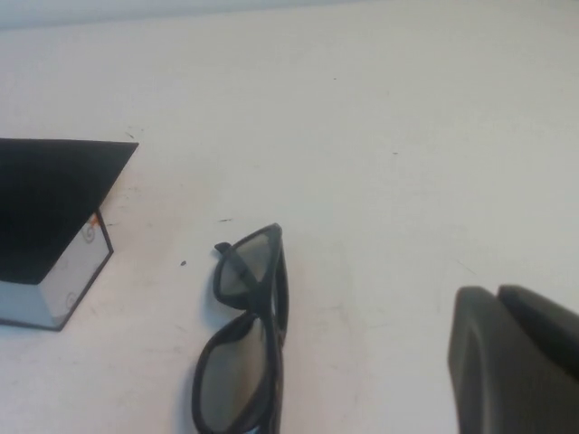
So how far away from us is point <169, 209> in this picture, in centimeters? 38.5 cm
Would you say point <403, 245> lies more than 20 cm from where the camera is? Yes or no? yes
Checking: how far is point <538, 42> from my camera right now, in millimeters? 576 mm
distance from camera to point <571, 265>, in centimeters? 32.0 cm
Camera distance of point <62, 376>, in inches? 11.0 in
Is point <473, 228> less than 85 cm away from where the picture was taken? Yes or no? yes
